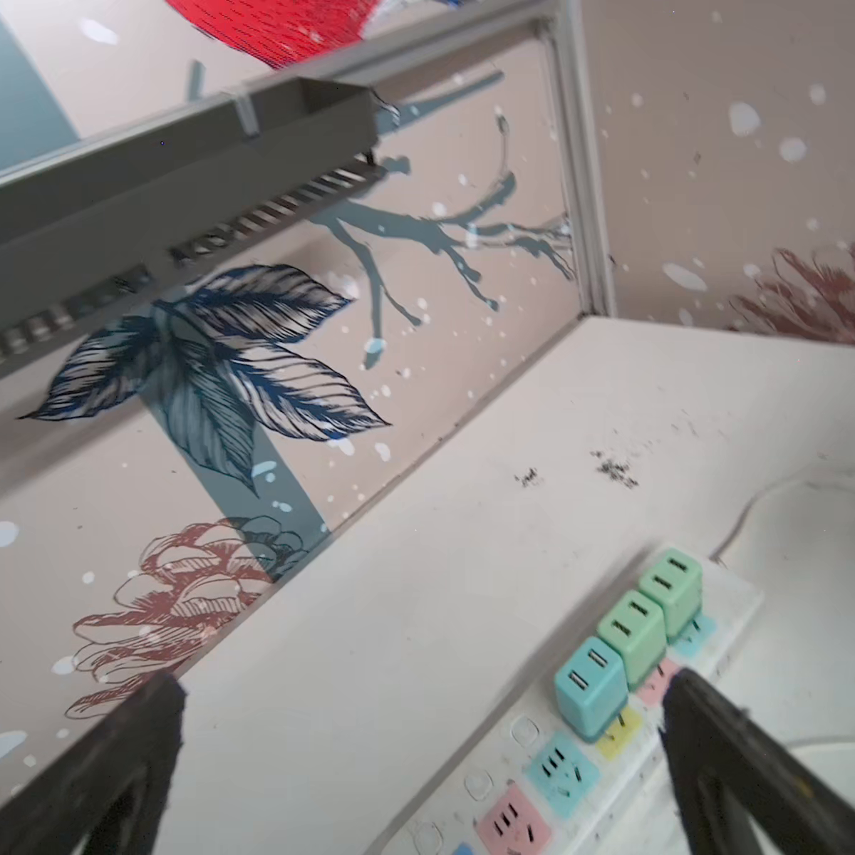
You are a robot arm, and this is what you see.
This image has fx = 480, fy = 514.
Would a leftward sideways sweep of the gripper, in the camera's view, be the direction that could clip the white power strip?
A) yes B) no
B)
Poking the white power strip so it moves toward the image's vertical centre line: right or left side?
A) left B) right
B)
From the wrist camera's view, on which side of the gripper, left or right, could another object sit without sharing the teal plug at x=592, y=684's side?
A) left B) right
A)
